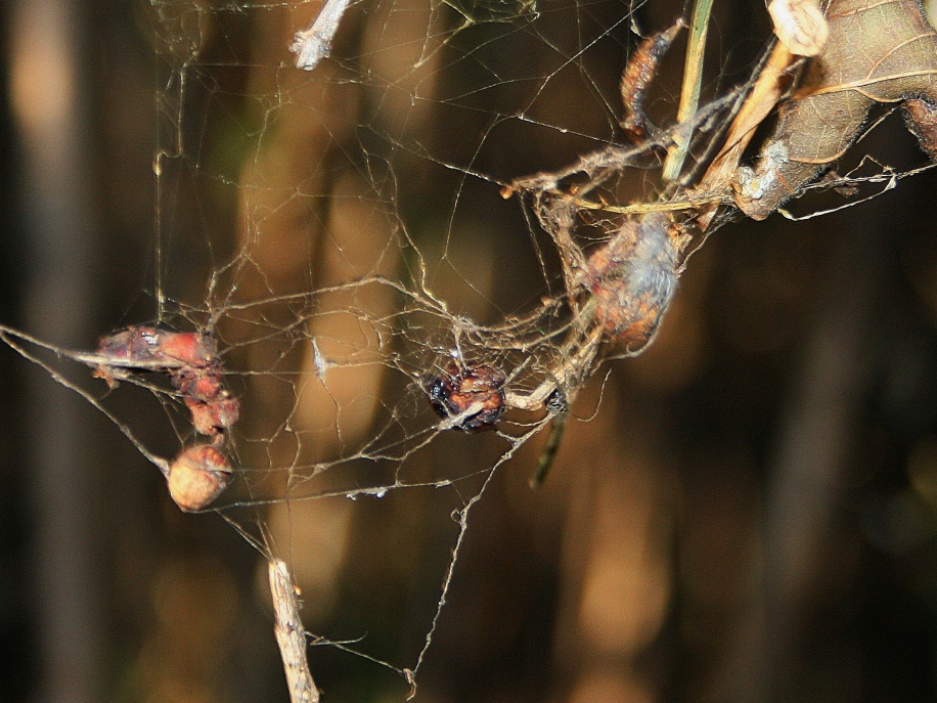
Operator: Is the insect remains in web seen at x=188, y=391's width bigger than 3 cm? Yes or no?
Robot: No.
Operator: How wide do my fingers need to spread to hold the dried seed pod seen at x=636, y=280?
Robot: My estimate is 1.0 cm.
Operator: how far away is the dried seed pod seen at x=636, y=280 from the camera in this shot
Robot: I'd estimate 15.8 cm.
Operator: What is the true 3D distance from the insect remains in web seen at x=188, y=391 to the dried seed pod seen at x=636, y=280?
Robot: Around 5.2 cm.
